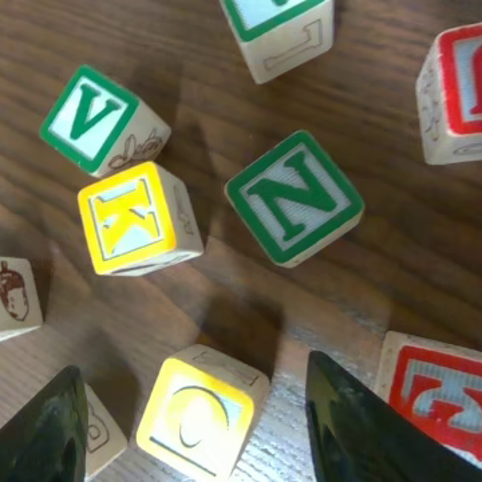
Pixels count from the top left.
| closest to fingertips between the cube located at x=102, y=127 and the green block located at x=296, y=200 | The green block |
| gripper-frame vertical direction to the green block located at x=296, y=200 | Up |
